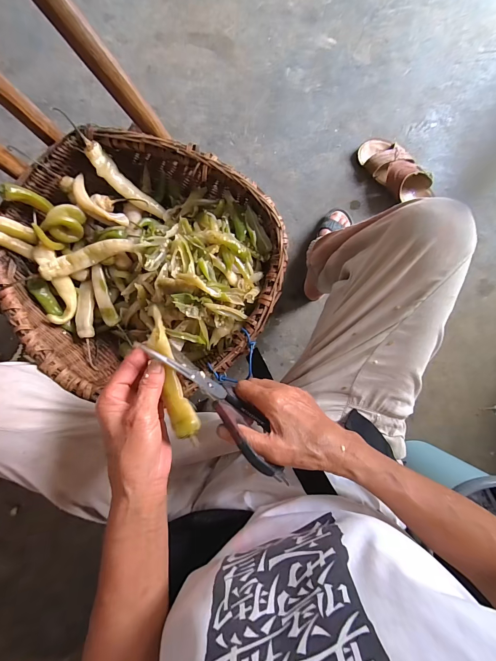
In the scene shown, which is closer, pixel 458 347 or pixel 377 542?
pixel 377 542

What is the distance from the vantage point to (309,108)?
78.7 cm

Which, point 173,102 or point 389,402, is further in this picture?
point 173,102

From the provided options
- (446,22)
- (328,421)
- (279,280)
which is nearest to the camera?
(328,421)

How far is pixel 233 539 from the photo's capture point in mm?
325

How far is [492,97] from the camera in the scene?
0.767 meters

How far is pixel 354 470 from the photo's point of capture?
0.985 ft

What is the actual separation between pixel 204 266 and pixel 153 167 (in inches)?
7.18

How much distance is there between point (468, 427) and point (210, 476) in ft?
2.687

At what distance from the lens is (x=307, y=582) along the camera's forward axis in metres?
0.230

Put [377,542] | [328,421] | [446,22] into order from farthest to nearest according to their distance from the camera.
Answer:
[446,22]
[328,421]
[377,542]

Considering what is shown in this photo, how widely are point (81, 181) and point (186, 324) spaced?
0.784ft

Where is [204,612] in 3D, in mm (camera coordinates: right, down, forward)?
(-33, 213, 234)

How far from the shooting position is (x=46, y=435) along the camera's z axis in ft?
1.102

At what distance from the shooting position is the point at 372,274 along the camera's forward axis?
0.377 meters

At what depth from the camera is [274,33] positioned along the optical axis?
77.8cm

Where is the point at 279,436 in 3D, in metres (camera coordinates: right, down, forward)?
(0.031, 0.105, 0.308)

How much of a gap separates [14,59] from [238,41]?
1.829ft

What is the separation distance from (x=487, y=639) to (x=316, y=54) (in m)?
1.058

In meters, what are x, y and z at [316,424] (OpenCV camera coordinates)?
(0.069, 0.095, 0.315)

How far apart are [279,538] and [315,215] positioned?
722 millimetres

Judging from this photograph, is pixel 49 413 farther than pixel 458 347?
No

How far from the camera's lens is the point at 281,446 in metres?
0.297
